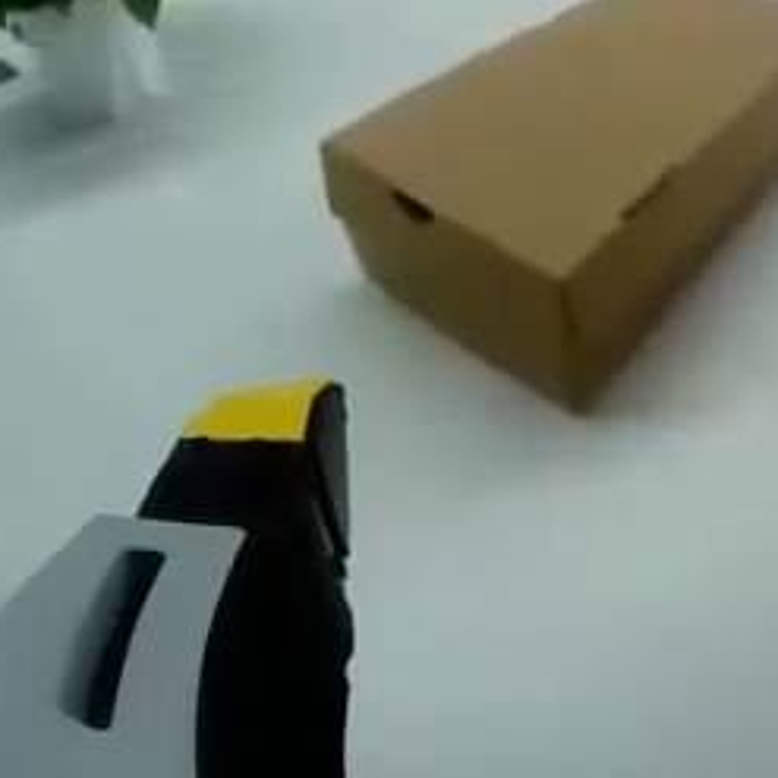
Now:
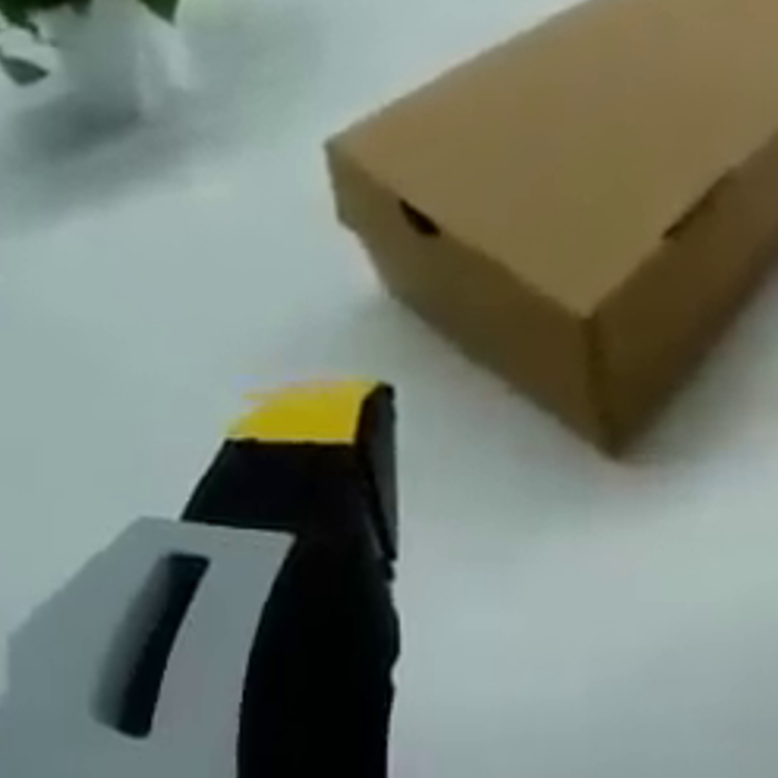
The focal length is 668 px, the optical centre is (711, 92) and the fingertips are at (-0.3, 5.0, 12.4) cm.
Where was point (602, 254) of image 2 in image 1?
[571, 232]
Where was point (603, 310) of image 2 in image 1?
[574, 275]
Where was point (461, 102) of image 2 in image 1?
[440, 108]
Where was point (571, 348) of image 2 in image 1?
[546, 315]
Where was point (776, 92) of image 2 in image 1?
[714, 102]
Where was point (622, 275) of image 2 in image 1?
[588, 247]
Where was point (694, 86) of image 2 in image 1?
[642, 98]
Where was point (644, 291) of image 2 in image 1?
[607, 261]
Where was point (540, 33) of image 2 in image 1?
[505, 50]
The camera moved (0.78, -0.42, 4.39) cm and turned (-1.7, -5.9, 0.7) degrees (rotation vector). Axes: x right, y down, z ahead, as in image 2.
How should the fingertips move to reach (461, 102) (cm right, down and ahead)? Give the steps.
Same point in image 1: (440, 108)
Lens distortion: too large to triangulate
Depth ≈ 27.6 cm
Right of the camera ≈ -10.8 cm
Down from the camera ≈ 0.4 cm
Offset = (right, down, depth) - fingertips = (-10.8, 0.4, 27.6) - (-0.3, 5.0, 12.4) = (-10.5, -4.6, 15.2) cm
Between the fingers? no
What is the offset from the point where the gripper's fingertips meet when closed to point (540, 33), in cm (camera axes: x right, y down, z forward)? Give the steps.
Same point in image 1: (505, 50)
Lens distortion: too large to triangulate
Depth ≈ 33.5 cm
Right of the camera ≈ -8.8 cm
Down from the camera ≈ -3.0 cm
Offset = (right, down, depth) - fingertips = (-8.8, -3.0, 33.5) - (-0.3, 5.0, 12.4) = (-8.5, -8.0, 21.1) cm
Between the fingers? no
